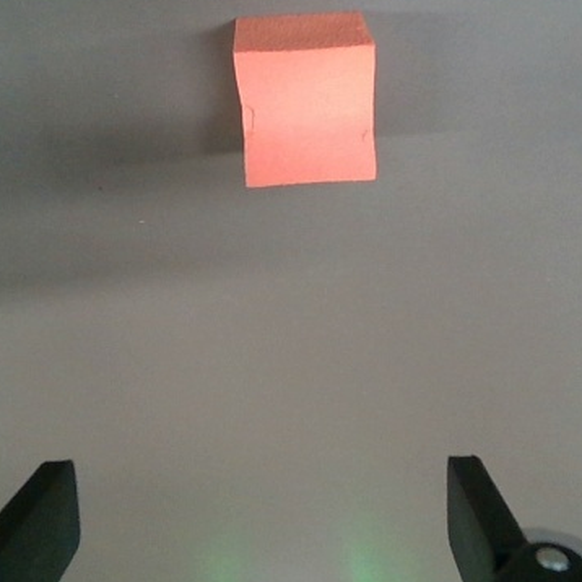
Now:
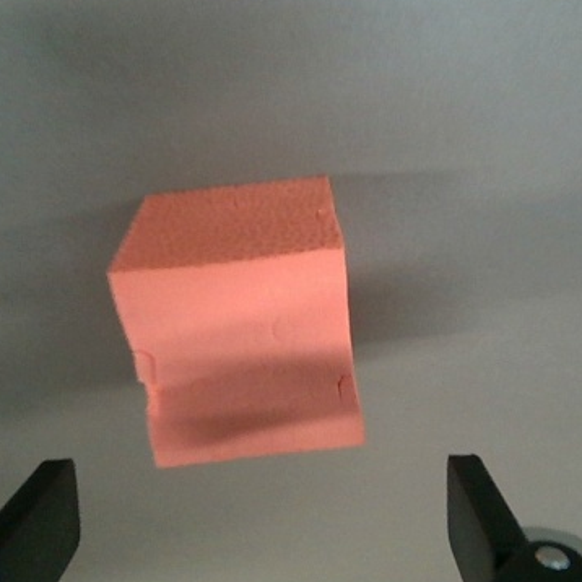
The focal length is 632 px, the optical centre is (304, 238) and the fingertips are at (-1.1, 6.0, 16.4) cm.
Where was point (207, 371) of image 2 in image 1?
[285, 122]
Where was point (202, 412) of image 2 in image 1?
[278, 150]
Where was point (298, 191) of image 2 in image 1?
[341, 18]
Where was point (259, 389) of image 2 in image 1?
[314, 136]
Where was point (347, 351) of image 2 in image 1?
[370, 115]
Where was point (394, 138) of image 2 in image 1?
out of view
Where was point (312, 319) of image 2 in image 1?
[351, 91]
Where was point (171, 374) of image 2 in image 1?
[263, 123]
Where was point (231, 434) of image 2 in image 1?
[294, 167]
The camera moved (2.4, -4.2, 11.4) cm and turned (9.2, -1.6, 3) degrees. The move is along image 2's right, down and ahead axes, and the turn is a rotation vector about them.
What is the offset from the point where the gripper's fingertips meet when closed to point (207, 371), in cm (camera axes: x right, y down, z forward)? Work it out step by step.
Same point in image 1: (285, 122)
Lens distortion: small
Without the rotation = (285, 122) rotated by (-9.2, 1.6, -3) degrees = (300, 225)
Parallax in y = 225 - 371 = -146 px
Pixels from centre = 225 - 238 = -13 px
Depth = (focal length * move down - pixels from centre * move ahead) / parallax = (632 * (-4.2) - (-13) * 11.4) / (-146) = (-2654.4 - (-148.2)) / (-146) = -2506.2 / (-146) = 17.2 cm
Right of the camera = (x - centre x) * depth / focal length = (207 - 304) * 17.2 / 632 = -2.6 cm
Down from the camera = (y - centre y) * depth / focal length = (371 - 238) * 17.2 / 632 = 3.6 cm
From the fingertips = (right, down, depth) - fingertips = (-2.6, 3.6, 17.2) - (-1.1, 6.0, 16.4) = (-1.5, -2.4, 0.8) cm
Would the fingertips close on that exact spot? no
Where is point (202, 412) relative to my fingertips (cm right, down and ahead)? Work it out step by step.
Same point in image 1: (278, 150)
Lens distortion: small
Without the rotation = (278, 150) rotated by (-9.2, 1.6, -3) degrees = (294, 253)
Parallax in y = 253 - 412 = -159 px
Pixels from centre = 253 - 238 = 15 px
Depth = (focal length * move down - pixels from centre * move ahead) / parallax = (632 * (-4.2) - 15 * 11.4) / (-159) = (-2654.4 - 171) / (-159) = -2825.4 / (-159) = 17.8 cm
Right of the camera = (x - centre x) * depth / focal length = (202 - 304) * 17.8 / 632 = -2.9 cm
Down from the camera = (y - centre y) * depth / focal length = (412 - 238) * 17.8 / 632 = 4.9 cm
From the fingertips = (right, down, depth) - fingertips = (-2.9, 4.9, 17.8) - (-1.1, 6.0, 16.4) = (-1.8, -1.1, 1.4) cm
Would the fingertips close on that exact spot? maybe
